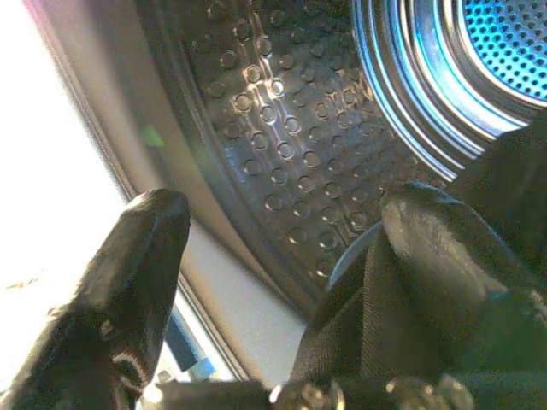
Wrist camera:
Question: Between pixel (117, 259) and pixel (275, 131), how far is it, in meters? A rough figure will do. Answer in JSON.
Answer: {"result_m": 0.42}

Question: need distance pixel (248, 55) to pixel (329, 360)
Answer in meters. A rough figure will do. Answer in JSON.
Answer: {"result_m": 0.42}

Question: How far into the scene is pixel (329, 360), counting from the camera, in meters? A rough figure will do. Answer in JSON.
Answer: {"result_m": 0.10}

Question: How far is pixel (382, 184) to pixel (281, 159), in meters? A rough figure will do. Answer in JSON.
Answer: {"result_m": 0.17}

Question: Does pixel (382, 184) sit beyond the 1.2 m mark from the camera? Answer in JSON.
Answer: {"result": false}

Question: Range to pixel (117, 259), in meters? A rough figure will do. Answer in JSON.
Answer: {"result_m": 0.06}

